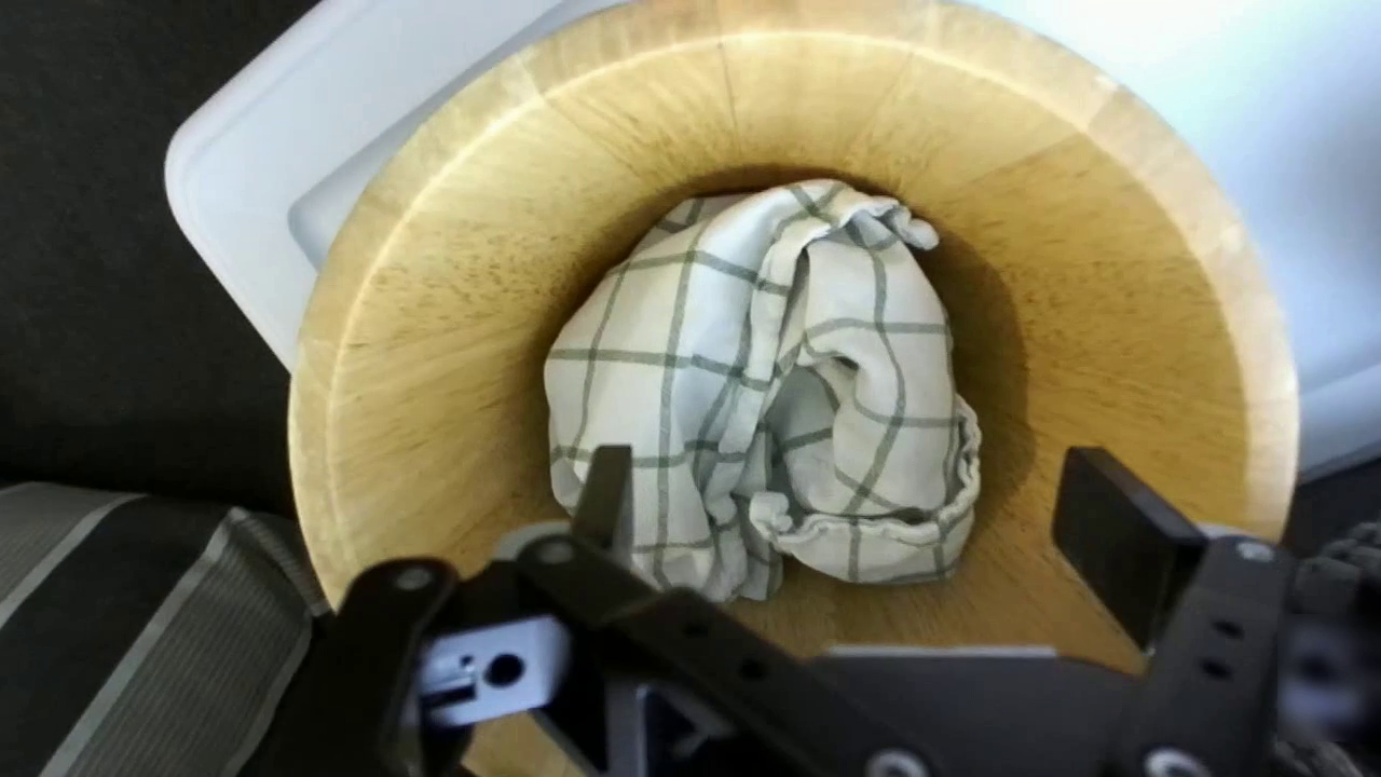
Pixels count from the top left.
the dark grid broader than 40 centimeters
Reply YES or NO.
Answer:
NO
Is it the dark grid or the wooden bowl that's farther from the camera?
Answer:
The dark grid
